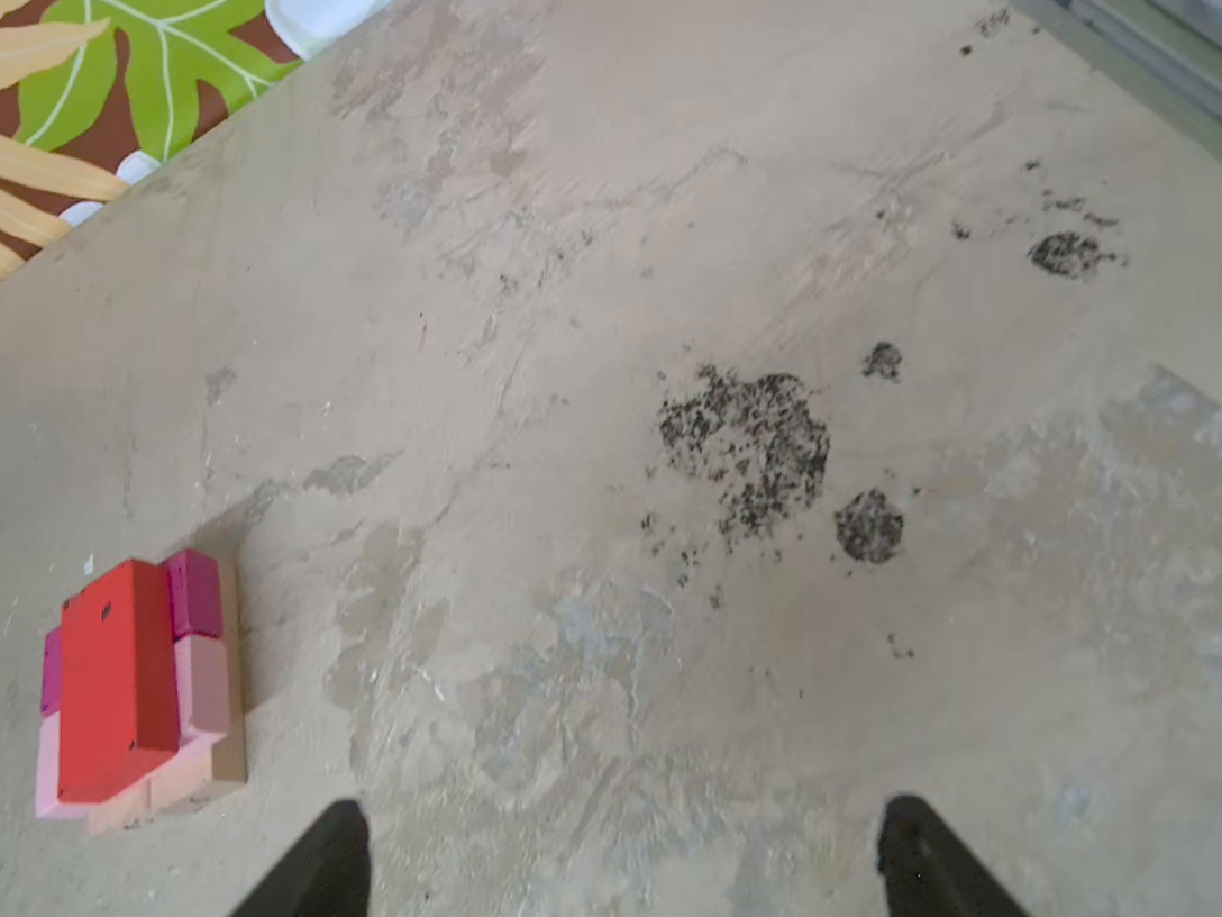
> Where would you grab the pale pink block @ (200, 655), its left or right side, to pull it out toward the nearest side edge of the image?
Left
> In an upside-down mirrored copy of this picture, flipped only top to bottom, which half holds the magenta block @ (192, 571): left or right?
Left
